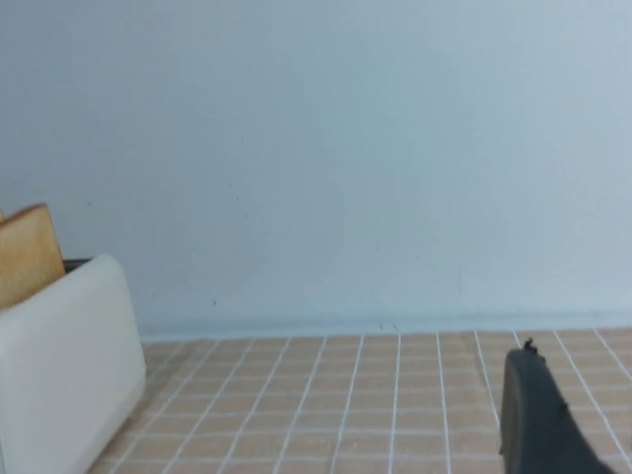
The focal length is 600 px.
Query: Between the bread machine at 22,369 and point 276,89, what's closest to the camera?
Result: The bread machine at 22,369, it seems.
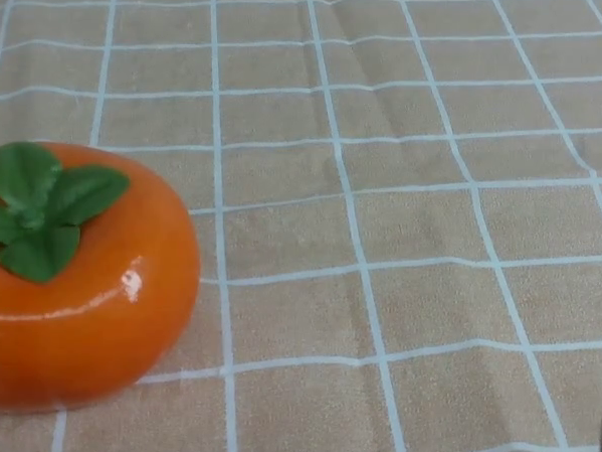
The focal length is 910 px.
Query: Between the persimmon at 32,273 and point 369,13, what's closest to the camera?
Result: The persimmon at 32,273, it seems.
